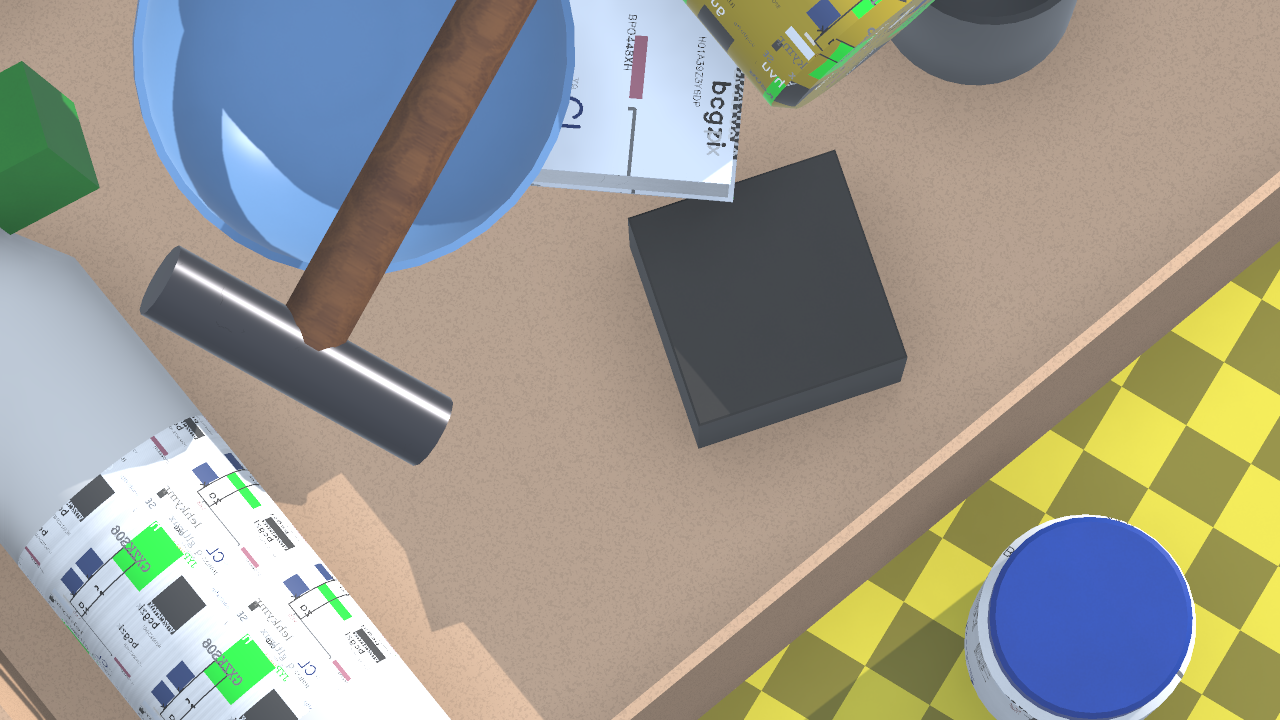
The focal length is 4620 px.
In this picture, how far from the camera is the box at (767, 299)? Measure in cm. Tell me briefly.
About 171 cm from the camera.
Depth reading at the hammer at (352, 257)? Measure in cm. Answer in a sentence.
It's about 158 cm away.
the depth at the jar at (1080, 624)? Measure in cm. Tell me briefly.
Maybe 164 cm.
Tell me how far into the scene the surface at (431, 567) sits, measured from the camera. Measure in cm. Answer in a sentence.
I'd estimate 175 cm.
depth of the surface at (962, 667)
Measure in cm. Answer in a sentence.
Its depth is about 175 cm.
Depth estimate for the surface at (483, 289), please. Measure in cm. Answer in a sentence.
It's about 177 cm away.
